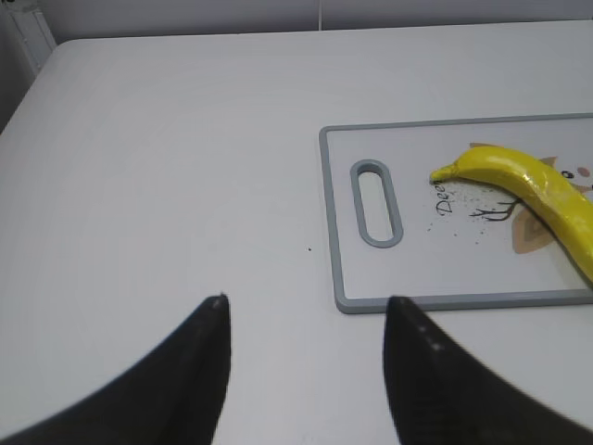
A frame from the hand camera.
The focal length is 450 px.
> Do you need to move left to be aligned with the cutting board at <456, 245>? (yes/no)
No.
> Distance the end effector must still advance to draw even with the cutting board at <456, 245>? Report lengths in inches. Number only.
10.5
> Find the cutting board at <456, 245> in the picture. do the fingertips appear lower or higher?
Lower.
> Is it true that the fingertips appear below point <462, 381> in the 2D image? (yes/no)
No.
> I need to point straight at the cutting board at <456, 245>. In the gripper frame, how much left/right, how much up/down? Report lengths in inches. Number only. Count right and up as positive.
5.3, -3.9
